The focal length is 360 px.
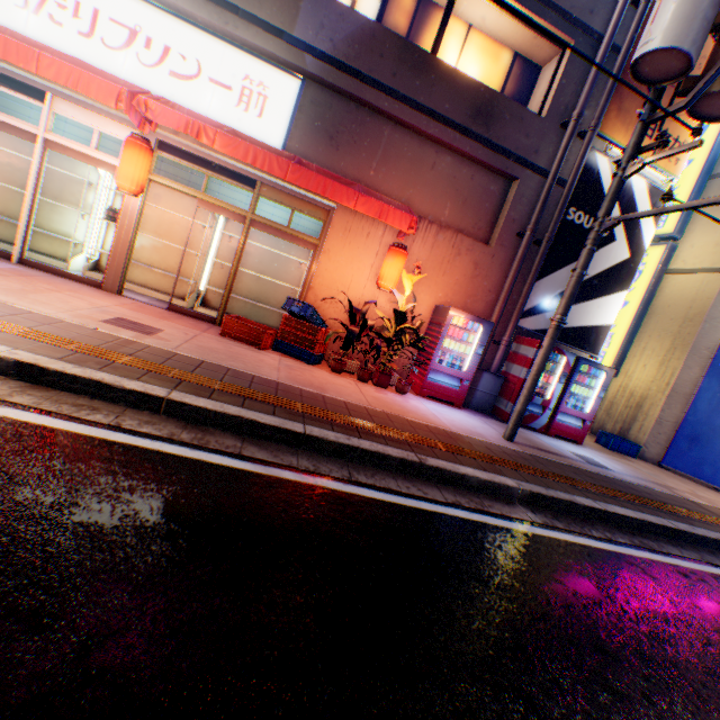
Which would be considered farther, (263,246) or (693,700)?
(263,246)

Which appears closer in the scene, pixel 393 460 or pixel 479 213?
pixel 393 460

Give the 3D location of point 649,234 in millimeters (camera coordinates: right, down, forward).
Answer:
(7248, -3139, 9008)

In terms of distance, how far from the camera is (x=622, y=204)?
870 cm

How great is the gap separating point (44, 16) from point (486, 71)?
29.3 feet

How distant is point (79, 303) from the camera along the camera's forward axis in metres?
5.67

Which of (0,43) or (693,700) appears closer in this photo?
(693,700)

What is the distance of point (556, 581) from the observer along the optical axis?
3.07 metres

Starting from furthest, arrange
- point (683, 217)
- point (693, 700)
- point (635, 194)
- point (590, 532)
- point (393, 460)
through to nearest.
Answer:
1. point (683, 217)
2. point (635, 194)
3. point (590, 532)
4. point (393, 460)
5. point (693, 700)

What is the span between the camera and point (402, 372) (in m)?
8.73

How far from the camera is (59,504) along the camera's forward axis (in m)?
2.05

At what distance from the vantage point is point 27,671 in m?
1.29

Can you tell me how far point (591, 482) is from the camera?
19.4 feet

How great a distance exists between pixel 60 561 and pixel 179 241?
8724 mm

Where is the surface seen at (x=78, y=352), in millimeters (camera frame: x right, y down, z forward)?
(-2916, -76, 3725)

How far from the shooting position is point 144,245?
8.79 m

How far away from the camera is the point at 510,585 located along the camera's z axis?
279 cm

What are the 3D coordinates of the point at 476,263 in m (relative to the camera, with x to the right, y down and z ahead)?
(2.75, -2.28, 8.52)

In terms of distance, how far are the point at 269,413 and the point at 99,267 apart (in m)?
7.68

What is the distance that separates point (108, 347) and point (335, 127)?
6332 mm

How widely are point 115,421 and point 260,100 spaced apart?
23.1ft

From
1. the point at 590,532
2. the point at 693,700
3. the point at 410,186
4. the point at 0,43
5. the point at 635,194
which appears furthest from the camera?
the point at 635,194

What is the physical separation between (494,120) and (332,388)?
6.94m
